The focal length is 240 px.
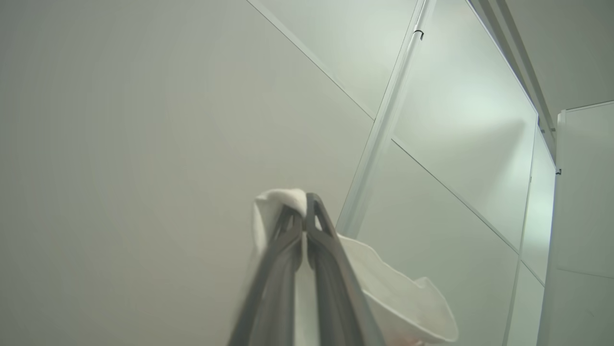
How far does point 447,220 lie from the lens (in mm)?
688

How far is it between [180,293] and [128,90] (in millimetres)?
341

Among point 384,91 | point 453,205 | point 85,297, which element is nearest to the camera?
point 85,297

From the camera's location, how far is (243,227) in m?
0.435

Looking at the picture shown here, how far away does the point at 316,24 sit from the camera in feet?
1.636

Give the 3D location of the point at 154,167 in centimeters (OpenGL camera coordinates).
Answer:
(-24.6, 2.5, -37.3)

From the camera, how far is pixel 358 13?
55.6cm

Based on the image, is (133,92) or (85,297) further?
(133,92)

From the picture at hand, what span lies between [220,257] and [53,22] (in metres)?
0.438

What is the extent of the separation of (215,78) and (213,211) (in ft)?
0.767

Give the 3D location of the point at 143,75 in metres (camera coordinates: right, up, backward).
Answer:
(-0.268, 0.178, -0.375)

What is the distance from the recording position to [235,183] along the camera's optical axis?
425mm

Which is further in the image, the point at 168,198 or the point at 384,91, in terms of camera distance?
the point at 384,91

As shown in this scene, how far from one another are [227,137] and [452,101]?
0.691 m

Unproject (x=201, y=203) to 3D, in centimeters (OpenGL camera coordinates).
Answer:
(-18.0, -3.4, -39.9)

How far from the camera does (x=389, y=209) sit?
58.9cm

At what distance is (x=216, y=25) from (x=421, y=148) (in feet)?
1.870

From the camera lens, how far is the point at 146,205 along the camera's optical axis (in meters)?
0.365

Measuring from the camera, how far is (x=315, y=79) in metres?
0.499

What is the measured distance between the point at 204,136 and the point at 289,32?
10.65 inches

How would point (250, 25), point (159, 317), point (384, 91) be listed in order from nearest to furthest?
point (159, 317) < point (250, 25) < point (384, 91)

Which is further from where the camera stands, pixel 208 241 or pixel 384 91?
pixel 384 91

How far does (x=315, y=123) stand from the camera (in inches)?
19.77
